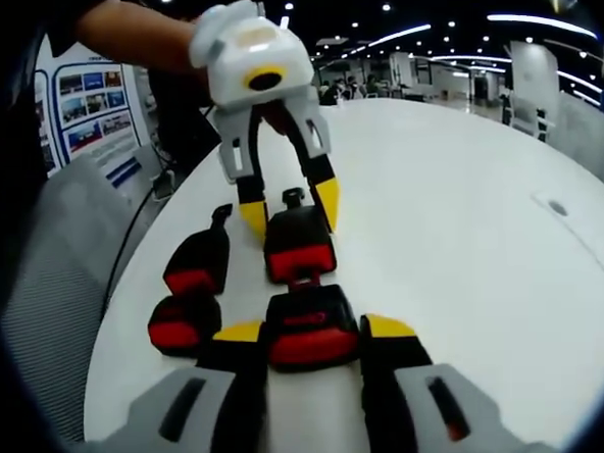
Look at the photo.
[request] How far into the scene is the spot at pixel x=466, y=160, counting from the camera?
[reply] 0.283 m.
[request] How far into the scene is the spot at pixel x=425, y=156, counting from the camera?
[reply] 0.316 m.
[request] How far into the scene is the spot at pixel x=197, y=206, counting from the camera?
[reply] 0.318 m.
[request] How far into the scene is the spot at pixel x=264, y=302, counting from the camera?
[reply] 0.151 m.
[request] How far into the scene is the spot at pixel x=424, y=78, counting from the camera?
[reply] 3.855 m.
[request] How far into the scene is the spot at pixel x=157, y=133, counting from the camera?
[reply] 0.935 m.
